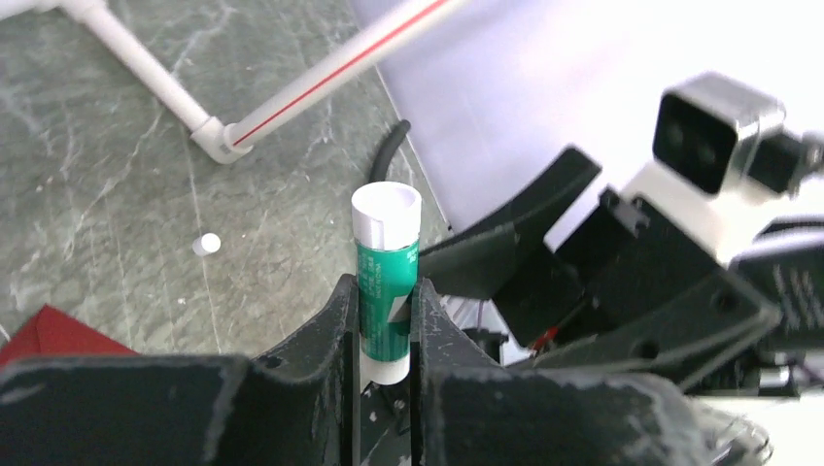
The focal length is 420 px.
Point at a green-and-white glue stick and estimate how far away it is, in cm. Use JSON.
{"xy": [385, 201], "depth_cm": 11.5}
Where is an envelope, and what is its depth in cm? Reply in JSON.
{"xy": [52, 335], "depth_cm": 32.1}
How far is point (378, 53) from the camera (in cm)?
30.8
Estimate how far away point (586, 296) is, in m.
0.21
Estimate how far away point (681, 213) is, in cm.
20.1
